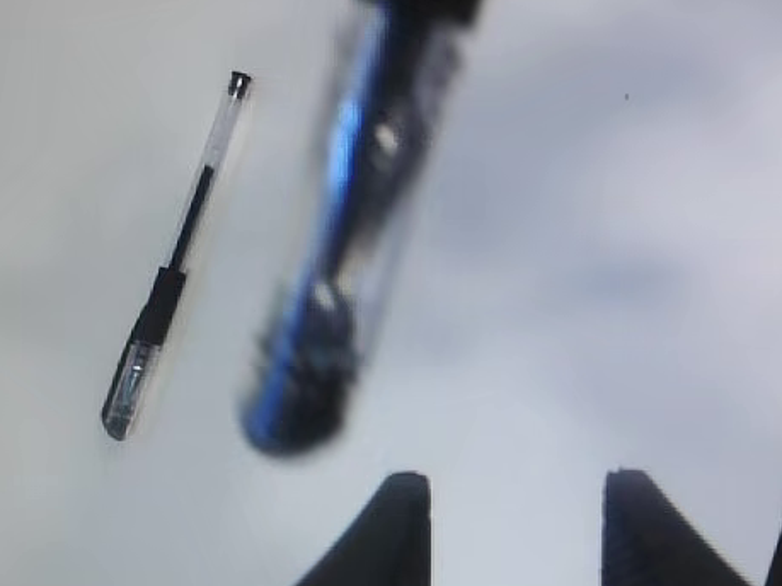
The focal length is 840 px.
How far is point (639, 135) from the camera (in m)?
0.322
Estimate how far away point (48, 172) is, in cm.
34.1
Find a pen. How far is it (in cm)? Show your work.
Location: (154, 321)
Edge pixels: (109, 434), (248, 75)
Size in pixels = sqrt((248 - 109)^2 + (434 - 75)^2) = 385 px
True size ≈ 15.0 cm
Depth = focal length * true size / size in pixels = 840 * 15.0 / 385 = 32.7 cm
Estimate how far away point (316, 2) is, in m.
0.339
